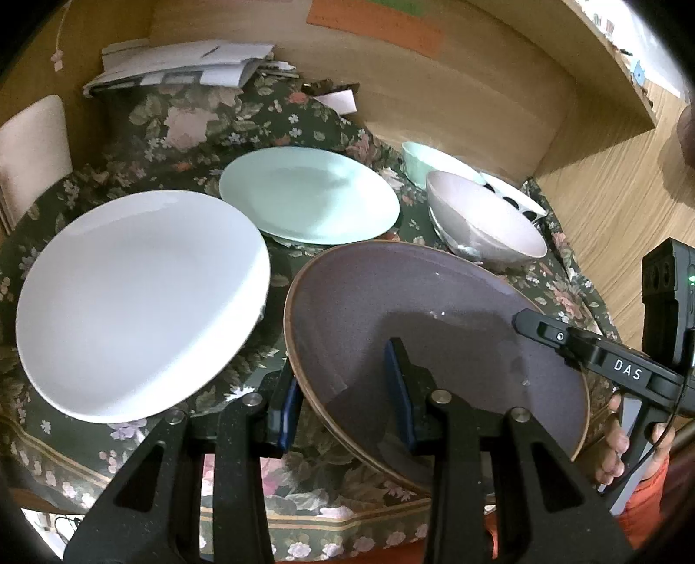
What is the distance between the camera and pixel (271, 163) in m? around 0.27 metres
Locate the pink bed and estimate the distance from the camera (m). pink bed not found
What's the range from the camera to the white plate at (139, 304) in m? around 0.13 metres
Is a purple plate visible? yes
Pixel (275, 118) — depth in m? around 0.24 metres
Give the pixel coordinates of a mint plate. (309, 195)
